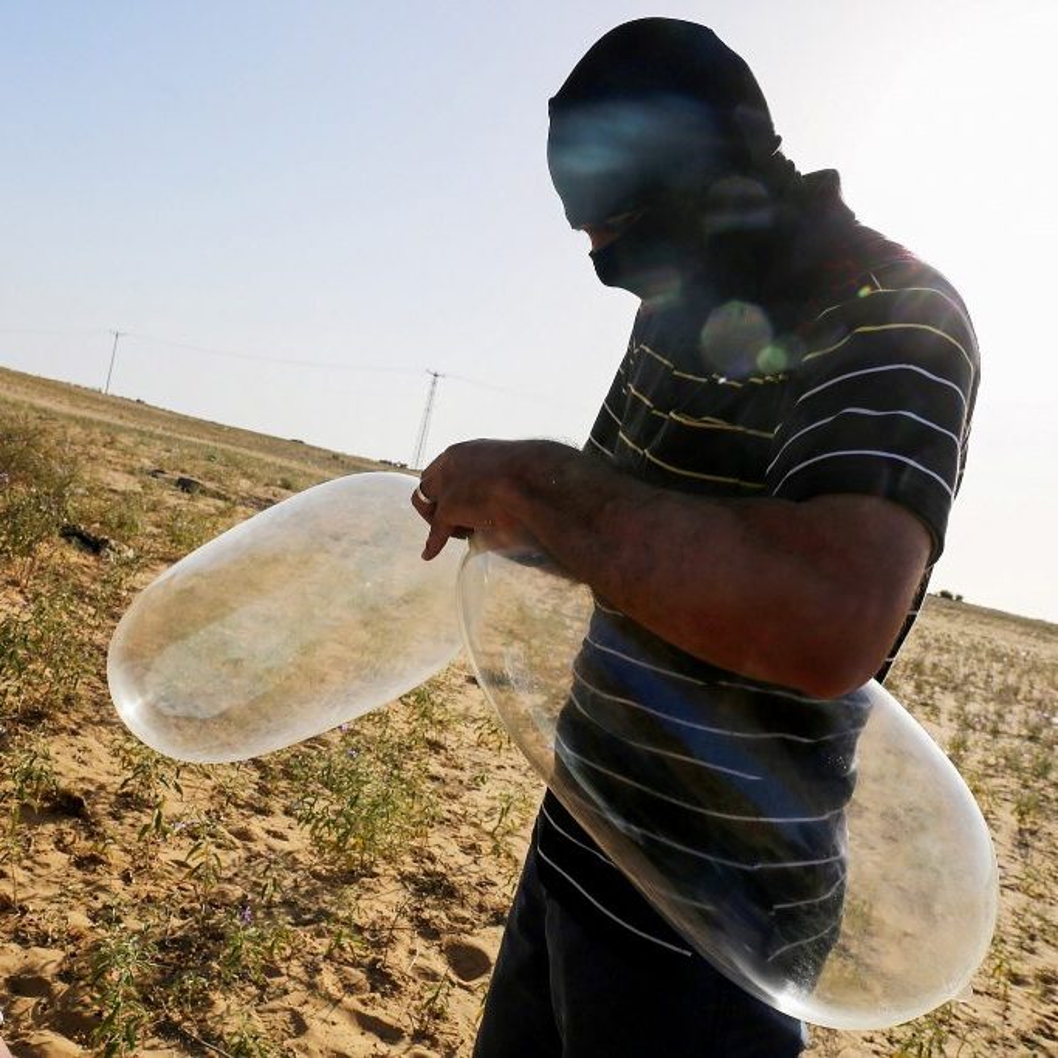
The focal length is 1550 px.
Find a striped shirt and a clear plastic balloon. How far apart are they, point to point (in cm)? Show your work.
Striped shirt: at (714, 725), depth ≈ 122.0 cm
Clear plastic balloon: at (744, 801), depth ≈ 122.5 cm
Gap across the image ≈ 6.5 cm
Depth gap = 122.5 - 122.0 = 0.5 cm
Straight-line distance = √(gap across the image² + depth gap²) = √(6.5² + 0.5²) = 6.5 cm
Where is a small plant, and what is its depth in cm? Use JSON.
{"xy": [363, 792], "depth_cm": 326.9}
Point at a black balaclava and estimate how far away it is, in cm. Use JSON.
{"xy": [665, 152], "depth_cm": 135.7}
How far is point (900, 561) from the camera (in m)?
1.041
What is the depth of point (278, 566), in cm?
177.5
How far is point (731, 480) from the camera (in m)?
1.254
